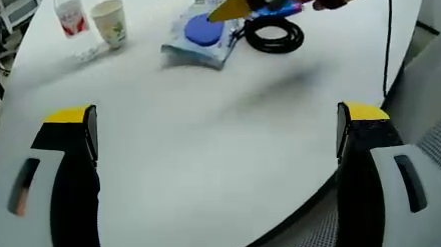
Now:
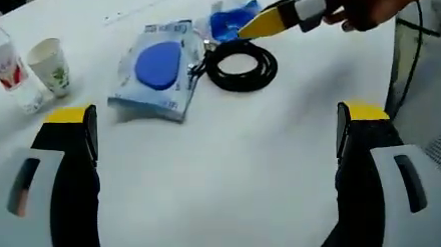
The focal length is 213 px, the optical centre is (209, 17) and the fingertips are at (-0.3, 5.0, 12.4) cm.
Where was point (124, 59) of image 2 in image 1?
[176, 22]
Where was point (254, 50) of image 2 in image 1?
[285, 24]
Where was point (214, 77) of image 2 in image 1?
[251, 41]
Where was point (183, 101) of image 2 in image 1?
[223, 55]
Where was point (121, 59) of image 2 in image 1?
[173, 22]
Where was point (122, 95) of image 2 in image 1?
[174, 45]
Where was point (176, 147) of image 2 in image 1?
[214, 92]
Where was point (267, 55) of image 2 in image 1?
[296, 28]
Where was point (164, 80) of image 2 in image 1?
[209, 39]
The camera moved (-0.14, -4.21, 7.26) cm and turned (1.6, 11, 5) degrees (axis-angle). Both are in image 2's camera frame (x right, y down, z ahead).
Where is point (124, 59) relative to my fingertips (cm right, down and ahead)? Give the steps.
In image 1: (176, 22)
Lens distortion: too large to triangulate
Depth by eye ≈ 34.2 cm
Right of the camera ≈ -14.7 cm
Down from the camera ≈ 7.3 cm
From the fingertips = (right, down, depth) - fingertips = (-14.7, 7.3, 34.2) - (-0.3, 5.0, 12.4) = (-14.4, 2.3, 21.8) cm
Would the fingertips close on that exact spot? no
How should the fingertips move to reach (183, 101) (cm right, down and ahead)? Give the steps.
In image 1: (223, 55)
Lens distortion: too large to triangulate
Depth by eye ≈ 26.8 cm
Right of the camera ≈ -3.4 cm
Down from the camera ≈ 11.3 cm
From the fingertips = (right, down, depth) - fingertips = (-3.4, 11.3, 26.8) - (-0.3, 5.0, 12.4) = (-3.1, 6.3, 14.4) cm
Would the fingertips close on that exact spot? no
